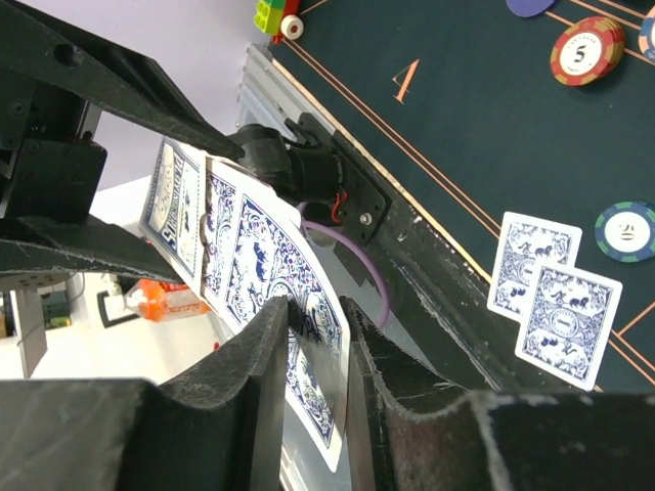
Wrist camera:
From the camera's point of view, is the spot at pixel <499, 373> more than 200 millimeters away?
Yes.
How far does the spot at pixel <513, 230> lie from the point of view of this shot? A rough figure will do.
368 millimeters.
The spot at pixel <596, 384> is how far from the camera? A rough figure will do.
328 millimeters.
